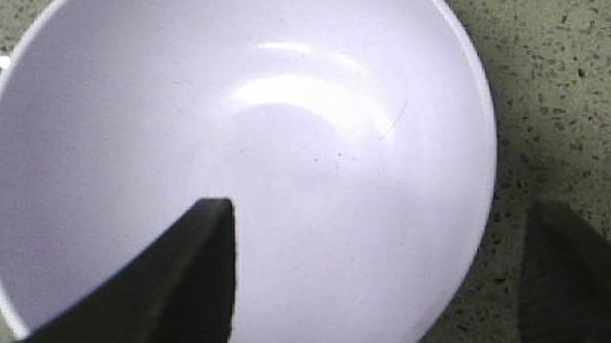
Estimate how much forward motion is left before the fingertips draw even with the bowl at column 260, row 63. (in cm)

About 12.3 cm.

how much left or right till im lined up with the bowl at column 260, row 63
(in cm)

Left: 3.9 cm.

